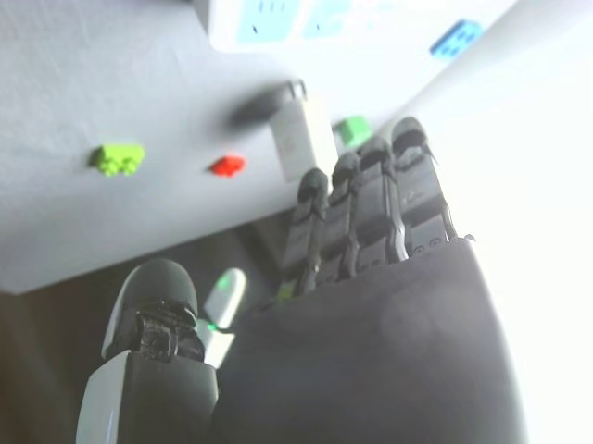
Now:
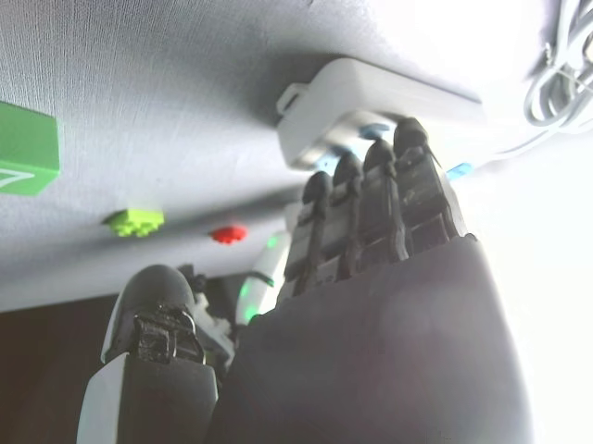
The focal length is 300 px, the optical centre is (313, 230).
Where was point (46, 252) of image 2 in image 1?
[58, 206]
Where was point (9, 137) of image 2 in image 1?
out of view
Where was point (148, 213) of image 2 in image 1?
[126, 145]
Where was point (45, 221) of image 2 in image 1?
[34, 170]
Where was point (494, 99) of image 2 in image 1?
out of view
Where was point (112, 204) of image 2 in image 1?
[86, 141]
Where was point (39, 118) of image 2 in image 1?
out of view
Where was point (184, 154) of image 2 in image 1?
[116, 63]
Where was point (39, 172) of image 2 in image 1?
out of view
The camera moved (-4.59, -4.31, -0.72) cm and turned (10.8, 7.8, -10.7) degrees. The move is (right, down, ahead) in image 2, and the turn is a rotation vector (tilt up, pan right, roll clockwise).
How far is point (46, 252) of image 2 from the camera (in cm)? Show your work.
Same point in image 1: (58, 206)
Lens distortion: small
With the camera's turn undone = (58, 206) rotated by (-10.8, -7.8, 10.7) degrees = (-12, 206)
Shift in x = -12 − 46 = -58 px
Pixels from centre = -12 − 313 = -325 px
Depth = (focal length × move right − pixels from centre × move ahead) ÷ shift = (300 × (-4.59) − (-325) × (-0.72)) ÷ (-58) = (-1377 − 234) ÷ (-58) = -1611 ÷ (-58) = 27.8 cm
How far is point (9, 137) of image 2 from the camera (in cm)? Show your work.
Same point in image 1: out of view, so can't triangulate
Depth by eye ≈ 11.3 cm
